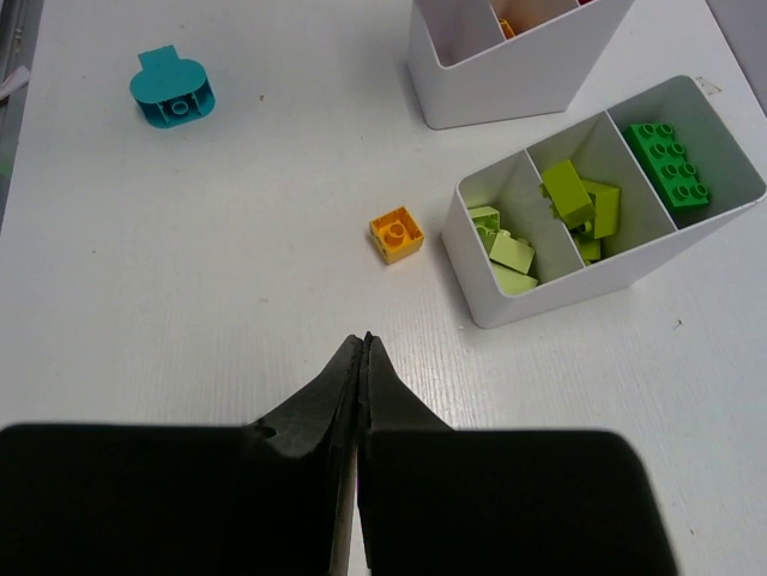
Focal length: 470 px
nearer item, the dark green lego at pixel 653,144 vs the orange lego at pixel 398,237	the dark green lego
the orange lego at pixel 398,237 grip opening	0.037 m
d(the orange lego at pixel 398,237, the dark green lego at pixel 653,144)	0.182 m
